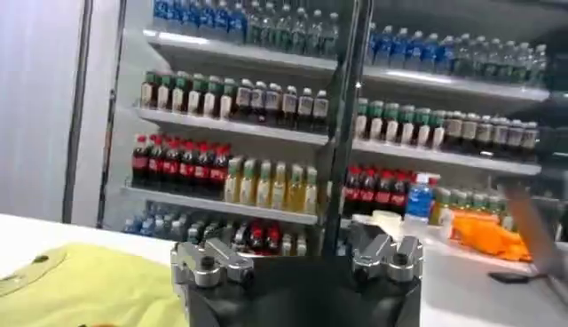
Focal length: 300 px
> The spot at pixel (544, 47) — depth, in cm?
137.2cm, roughly.
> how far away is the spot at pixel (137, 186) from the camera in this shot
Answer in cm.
That's 133.5cm.
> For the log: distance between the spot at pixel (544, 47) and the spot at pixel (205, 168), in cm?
roughly 167.7cm
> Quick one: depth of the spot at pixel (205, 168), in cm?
The camera is 131.0cm from the spot at pixel (205, 168).
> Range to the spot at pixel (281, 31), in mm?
That's 1335mm.
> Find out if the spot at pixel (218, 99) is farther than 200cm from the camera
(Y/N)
N.
